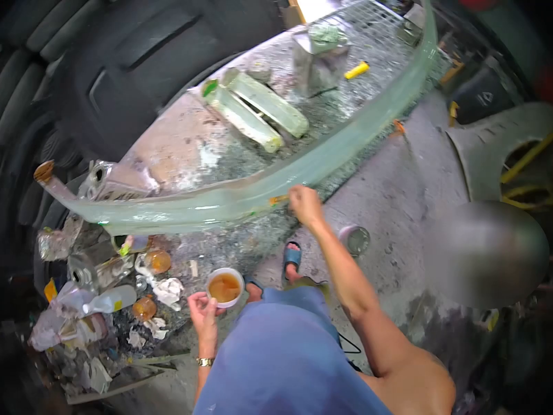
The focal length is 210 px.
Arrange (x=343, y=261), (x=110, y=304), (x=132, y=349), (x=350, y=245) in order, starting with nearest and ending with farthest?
(x=343, y=261), (x=110, y=304), (x=132, y=349), (x=350, y=245)

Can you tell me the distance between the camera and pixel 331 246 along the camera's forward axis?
1.423 ft

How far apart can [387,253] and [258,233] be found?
1.187m

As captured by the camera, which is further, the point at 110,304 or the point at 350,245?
the point at 350,245

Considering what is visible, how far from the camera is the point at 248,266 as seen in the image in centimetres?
64.7

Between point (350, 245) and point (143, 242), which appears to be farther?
point (350, 245)

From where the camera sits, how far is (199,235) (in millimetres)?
667

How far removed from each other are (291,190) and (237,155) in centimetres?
26.9

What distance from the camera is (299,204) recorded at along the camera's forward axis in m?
0.499

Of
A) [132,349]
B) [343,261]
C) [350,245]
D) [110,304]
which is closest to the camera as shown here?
[343,261]

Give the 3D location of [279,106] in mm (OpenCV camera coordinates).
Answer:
(13, -309, 598)

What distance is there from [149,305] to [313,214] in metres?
0.659

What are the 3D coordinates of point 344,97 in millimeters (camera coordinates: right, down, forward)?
(257, -408, 681)

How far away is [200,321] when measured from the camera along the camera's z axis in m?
0.396

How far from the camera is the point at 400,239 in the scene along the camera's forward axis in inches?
55.18

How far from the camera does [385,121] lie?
63.5 cm

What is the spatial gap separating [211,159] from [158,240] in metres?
0.355

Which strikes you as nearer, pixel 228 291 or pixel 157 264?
pixel 228 291

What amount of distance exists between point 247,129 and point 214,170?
188 millimetres

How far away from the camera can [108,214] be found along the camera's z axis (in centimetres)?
43.0

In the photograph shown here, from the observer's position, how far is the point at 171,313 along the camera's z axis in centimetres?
64.4

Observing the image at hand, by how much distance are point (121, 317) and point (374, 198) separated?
1.684 meters

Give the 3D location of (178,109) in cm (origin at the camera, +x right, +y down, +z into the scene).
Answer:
(-38.2, -39.1, 71.0)
